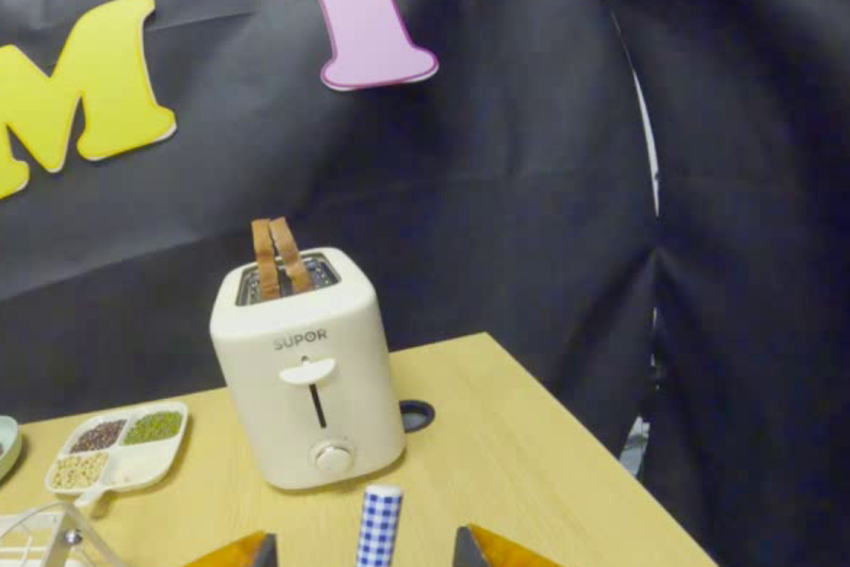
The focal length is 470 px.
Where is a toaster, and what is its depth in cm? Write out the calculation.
Pixel: (299, 344)
Edges: (228, 388), (387, 350)
Size in pixels = sqrt((387 - 228)^2 + (388 - 350)^2) = 163 px
True size: about 12.3 cm
Distance = focal length * true size / size in pixels = 470 * 12.3 / 163 = 35.5 cm
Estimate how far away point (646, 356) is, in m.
0.767
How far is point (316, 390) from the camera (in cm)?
33.5
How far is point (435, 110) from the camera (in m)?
0.576
